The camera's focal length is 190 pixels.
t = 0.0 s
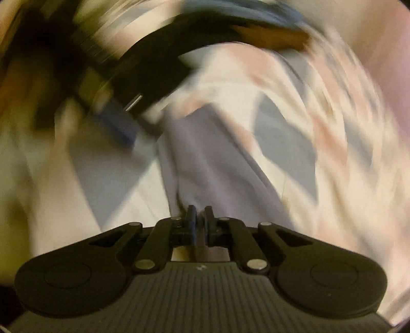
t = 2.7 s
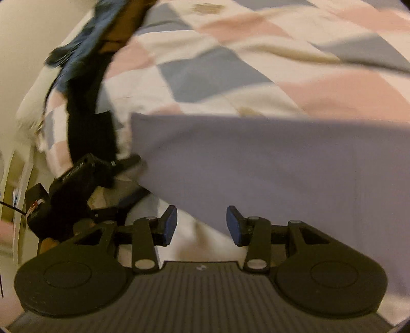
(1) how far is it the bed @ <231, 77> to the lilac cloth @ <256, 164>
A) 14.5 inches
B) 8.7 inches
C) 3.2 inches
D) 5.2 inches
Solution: D) 5.2 inches
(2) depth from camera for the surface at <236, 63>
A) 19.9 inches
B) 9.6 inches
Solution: B) 9.6 inches
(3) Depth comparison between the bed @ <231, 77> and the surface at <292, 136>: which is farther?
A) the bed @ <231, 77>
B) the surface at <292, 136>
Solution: A) the bed @ <231, 77>
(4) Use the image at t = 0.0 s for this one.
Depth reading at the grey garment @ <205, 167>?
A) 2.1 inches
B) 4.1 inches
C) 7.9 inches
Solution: C) 7.9 inches
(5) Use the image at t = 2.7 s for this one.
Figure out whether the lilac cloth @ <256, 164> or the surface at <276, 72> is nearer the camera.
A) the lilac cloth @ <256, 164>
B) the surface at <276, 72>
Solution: A) the lilac cloth @ <256, 164>
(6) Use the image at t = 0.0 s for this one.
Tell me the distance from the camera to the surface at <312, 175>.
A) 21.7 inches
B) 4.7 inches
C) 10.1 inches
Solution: C) 10.1 inches
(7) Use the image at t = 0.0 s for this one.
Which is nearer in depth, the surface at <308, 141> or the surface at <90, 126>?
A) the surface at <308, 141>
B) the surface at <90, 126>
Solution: B) the surface at <90, 126>
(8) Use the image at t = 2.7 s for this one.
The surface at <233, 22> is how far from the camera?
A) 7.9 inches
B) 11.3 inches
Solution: B) 11.3 inches
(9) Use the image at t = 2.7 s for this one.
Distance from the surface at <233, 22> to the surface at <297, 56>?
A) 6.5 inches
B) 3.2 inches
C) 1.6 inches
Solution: A) 6.5 inches
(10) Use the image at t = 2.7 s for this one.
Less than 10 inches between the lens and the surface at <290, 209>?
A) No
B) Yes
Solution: B) Yes
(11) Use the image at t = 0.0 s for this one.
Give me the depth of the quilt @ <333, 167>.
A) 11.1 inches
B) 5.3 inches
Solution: A) 11.1 inches
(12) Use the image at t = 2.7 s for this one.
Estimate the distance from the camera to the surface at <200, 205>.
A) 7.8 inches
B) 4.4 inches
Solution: A) 7.8 inches
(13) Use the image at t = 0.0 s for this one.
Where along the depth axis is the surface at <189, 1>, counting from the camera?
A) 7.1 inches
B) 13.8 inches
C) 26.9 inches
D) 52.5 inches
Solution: B) 13.8 inches
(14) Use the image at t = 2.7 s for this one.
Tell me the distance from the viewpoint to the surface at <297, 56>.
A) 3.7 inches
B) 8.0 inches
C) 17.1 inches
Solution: B) 8.0 inches
